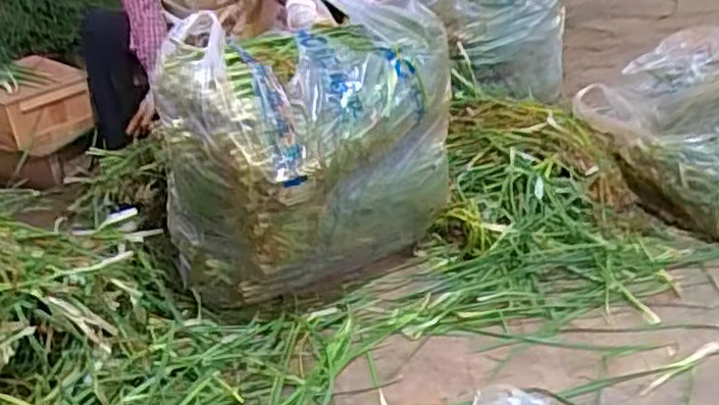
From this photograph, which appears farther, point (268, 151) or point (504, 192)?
point (504, 192)

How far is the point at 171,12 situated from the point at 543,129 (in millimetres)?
956

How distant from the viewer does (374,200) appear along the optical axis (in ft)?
4.203

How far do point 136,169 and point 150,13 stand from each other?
421 mm

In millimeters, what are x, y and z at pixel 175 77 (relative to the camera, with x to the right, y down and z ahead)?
(-306, -209, 1157)

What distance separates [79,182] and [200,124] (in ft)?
2.381

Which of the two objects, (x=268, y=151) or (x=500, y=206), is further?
(x=500, y=206)

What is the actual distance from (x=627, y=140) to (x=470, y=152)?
34.6cm

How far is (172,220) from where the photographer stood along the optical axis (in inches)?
52.26

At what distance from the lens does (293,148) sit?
1118 mm

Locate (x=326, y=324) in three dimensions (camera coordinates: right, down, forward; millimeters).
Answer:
(-62, 228, 1298)

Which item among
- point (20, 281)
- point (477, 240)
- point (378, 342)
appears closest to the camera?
point (20, 281)

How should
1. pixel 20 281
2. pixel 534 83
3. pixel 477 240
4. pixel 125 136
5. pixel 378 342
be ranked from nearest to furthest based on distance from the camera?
pixel 20 281 < pixel 378 342 < pixel 477 240 < pixel 125 136 < pixel 534 83

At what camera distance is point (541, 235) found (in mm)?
1469

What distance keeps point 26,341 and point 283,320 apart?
0.444m

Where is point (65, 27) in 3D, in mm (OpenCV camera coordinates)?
(-1038, -620, 2439)

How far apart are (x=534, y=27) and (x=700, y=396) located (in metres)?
1.211

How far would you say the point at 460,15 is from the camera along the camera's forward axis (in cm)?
194.0

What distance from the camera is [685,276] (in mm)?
1394

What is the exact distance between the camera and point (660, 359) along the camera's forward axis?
3.940 feet

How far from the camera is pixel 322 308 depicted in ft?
4.391

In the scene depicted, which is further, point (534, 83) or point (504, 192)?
point (534, 83)

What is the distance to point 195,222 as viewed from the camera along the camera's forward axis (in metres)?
1.263
